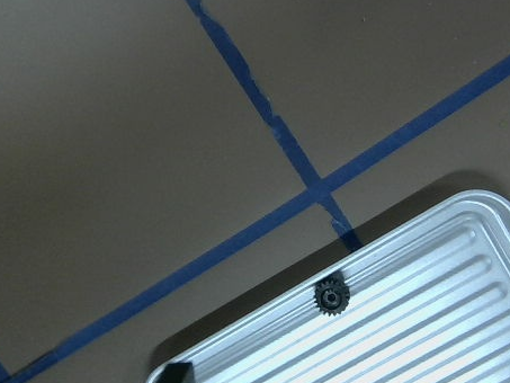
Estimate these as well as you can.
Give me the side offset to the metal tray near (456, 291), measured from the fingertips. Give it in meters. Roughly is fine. Right 0.08 m.
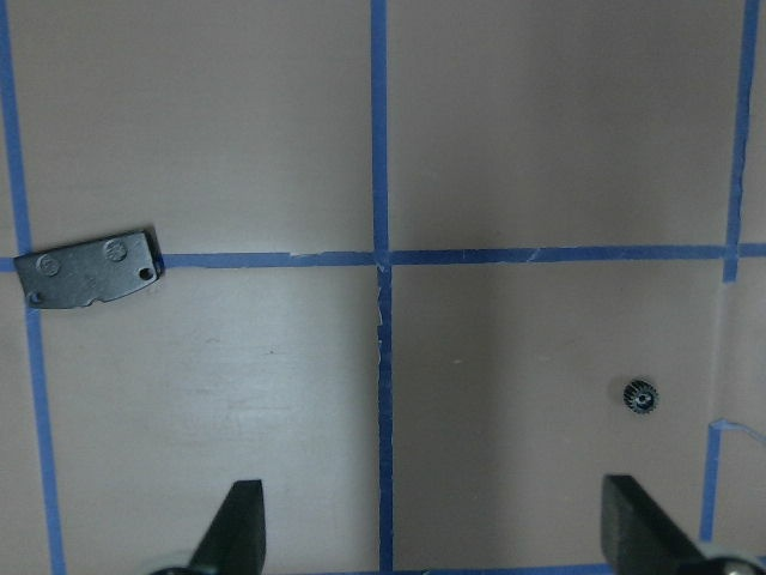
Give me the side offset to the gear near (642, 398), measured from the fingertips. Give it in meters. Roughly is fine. Right 0.17 m.
